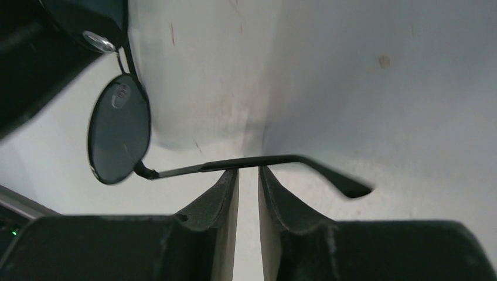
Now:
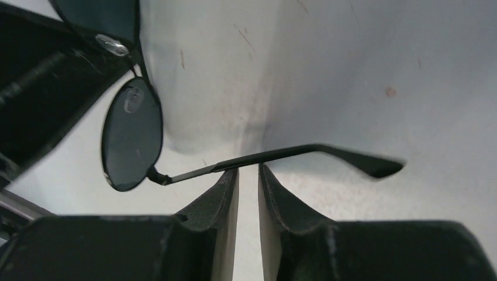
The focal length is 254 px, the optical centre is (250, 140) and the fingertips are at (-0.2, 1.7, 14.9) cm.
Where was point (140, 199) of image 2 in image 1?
[127, 194]
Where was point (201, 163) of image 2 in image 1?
[191, 160]
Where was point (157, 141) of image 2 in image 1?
[145, 137]
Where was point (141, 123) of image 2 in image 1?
[128, 119]
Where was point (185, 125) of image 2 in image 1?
[174, 120]
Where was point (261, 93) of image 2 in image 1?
[259, 89]
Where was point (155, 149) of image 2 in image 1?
[143, 145]
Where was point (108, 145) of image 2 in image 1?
[95, 140]
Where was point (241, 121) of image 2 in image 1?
[235, 118]
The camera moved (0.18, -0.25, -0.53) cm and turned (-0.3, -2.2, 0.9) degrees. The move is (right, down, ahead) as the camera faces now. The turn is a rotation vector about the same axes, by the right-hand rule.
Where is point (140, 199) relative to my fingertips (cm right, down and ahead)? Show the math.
Same point in image 1: (127, 194)
Lens distortion: small
Corrected for the turn = (127, 194) rotated by (0.3, 2.2, -0.9) degrees = (140, 193)
Shift in y = 193 − 199 = -6 px, too small to triangulate
Depth by eye ≈ 22.1 cm
Right of the camera = (x − centre x) × depth ÷ focal length = (140 − 250) × 22.1 ÷ 254 = -9.6 cm
Down from the camera = (y − centre y) × depth ÷ focal length = (199 − 140) × 22.1 ÷ 254 = 5.1 cm
From the fingertips = (right, down, depth) − fingertips = (-9.6, 5.1, 22.1) − (-0.2, 1.7, 14.9) = (-9.4, 3.4, 7.2) cm
Would closing now pinch that exact spot? no
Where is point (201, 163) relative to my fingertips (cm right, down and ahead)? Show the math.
Same point in image 1: (191, 160)
Lens distortion: small
Corrected for the turn = (191, 160) rotated by (0.3, 2.2, -0.9) degrees = (202, 159)
Shift in y = 159 − 163 = -4 px, too small to triangulate
Depth by eye ≈ 17.1 cm
Right of the camera = (x − centre x) × depth ÷ focal length = (201 − 250) × 17.1 ÷ 254 = -3.3 cm
Down from the camera = (y − centre y) × depth ÷ focal length = (163 − 140) × 17.1 ÷ 254 = 1.5 cm
From the fingertips = (right, down, depth) − fingertips = (-3.3, 1.5, 17.1) − (-0.2, 1.7, 14.9) = (-3.1, -0.2, 2.2) cm
Would closing now pinch that exact spot? maybe
